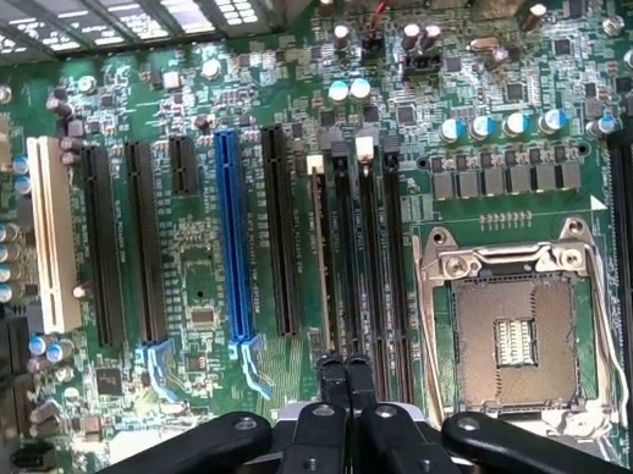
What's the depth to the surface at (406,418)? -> About 11.1cm.
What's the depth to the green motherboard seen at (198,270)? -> About 21.6cm.
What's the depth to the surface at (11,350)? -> About 20.9cm.
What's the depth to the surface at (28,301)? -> About 22.1cm.
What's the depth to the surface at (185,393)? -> About 21.8cm.
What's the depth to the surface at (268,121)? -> About 21.2cm.
